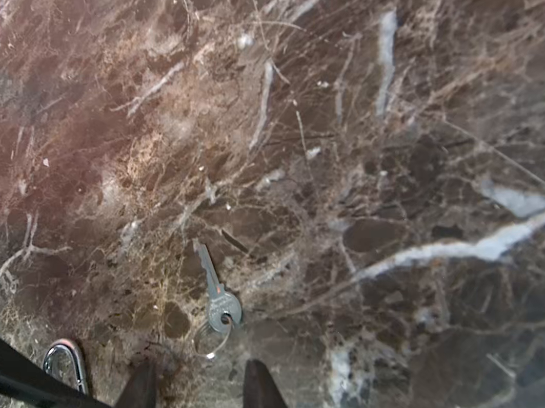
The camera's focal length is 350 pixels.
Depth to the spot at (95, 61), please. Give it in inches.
8.7
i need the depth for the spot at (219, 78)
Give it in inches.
7.2
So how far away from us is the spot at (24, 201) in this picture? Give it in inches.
9.0
